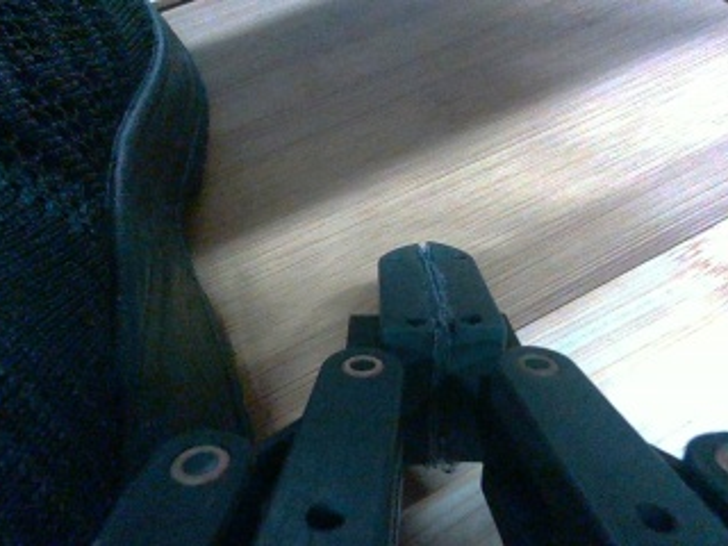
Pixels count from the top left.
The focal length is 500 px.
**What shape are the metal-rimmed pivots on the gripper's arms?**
Round, like rings

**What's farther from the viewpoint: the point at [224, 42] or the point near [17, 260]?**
The point at [224, 42]

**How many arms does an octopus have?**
Eight

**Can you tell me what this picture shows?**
It shows a dark gripper with its fingers together above a pale wood-grain surface, with a dark woven item that has a smooth edge band on the left.

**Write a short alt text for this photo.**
A dark robot gripper over a light wooden surface, beside a dark textured fabric item.

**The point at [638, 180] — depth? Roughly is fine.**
13 centimeters

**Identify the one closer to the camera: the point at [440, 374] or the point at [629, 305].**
The point at [440, 374]

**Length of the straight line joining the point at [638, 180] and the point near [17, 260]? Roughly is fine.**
14 centimeters

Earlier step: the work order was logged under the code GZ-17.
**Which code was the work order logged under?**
GZ-17

